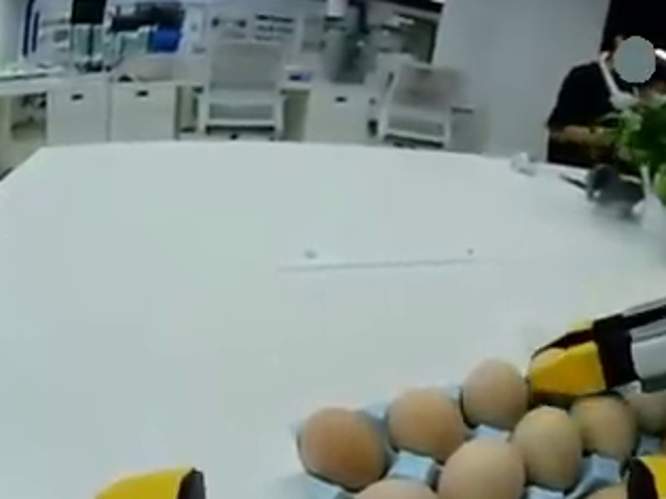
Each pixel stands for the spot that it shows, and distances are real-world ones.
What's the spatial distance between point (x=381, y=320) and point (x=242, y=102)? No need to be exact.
2.2 metres
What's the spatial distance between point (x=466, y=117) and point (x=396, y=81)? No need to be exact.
0.5 metres
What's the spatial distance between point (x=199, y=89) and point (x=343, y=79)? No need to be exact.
1.2 metres
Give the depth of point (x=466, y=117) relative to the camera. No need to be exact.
2.8 metres
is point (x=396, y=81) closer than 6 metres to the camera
yep
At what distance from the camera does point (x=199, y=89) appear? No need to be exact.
2.3 metres
